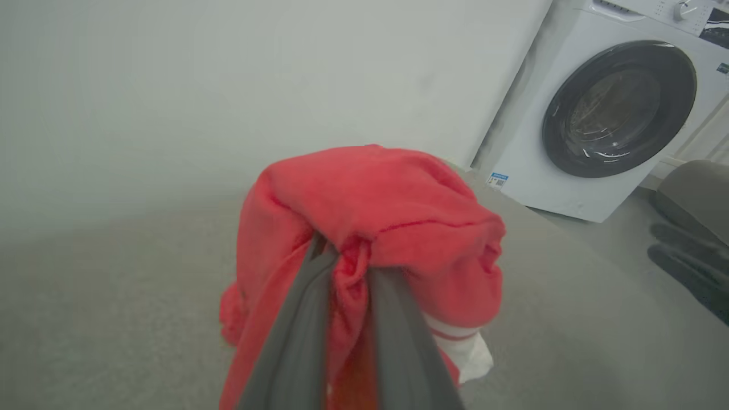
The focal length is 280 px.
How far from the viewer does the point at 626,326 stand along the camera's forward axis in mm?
328

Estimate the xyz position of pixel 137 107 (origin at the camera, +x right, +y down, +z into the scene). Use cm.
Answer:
(-30.4, -11.9, 36.8)

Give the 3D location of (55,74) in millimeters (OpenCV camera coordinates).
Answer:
(-357, -141, 303)

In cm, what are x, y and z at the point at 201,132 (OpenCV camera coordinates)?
(-25.2, -9.8, 43.3)

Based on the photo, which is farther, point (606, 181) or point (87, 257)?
point (606, 181)

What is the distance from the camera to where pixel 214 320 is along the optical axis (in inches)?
9.24

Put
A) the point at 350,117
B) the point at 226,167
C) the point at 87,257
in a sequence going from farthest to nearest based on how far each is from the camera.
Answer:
the point at 350,117 → the point at 226,167 → the point at 87,257

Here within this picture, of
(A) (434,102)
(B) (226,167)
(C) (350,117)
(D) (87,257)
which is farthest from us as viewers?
(A) (434,102)

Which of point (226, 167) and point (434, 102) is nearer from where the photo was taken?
point (226, 167)

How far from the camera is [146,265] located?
270 millimetres

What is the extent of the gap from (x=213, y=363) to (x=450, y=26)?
2.398 feet

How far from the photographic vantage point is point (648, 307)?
363mm

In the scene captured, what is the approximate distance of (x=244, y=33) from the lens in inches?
15.70

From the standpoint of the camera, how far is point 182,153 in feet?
1.420

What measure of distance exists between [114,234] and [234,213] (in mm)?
127

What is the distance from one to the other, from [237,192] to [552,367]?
0.525 metres

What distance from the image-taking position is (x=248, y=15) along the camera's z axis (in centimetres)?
39.0

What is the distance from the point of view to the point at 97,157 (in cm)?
36.9

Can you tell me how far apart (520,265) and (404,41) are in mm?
476

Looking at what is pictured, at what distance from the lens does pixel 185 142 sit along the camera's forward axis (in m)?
0.426

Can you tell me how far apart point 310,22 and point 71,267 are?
1.455 ft

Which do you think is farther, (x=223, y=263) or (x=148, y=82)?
(x=148, y=82)

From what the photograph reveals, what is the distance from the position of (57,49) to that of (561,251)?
0.727 metres
